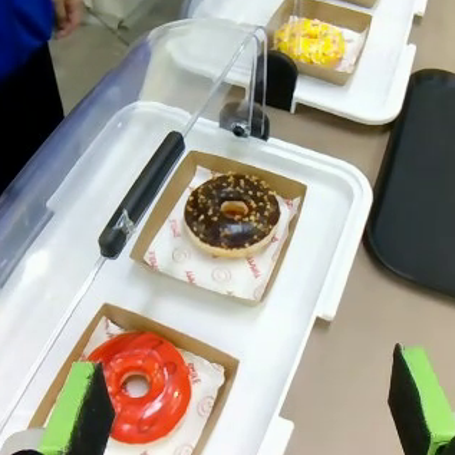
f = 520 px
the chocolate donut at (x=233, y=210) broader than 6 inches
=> nope
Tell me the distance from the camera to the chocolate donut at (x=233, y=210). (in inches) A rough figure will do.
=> 20 inches
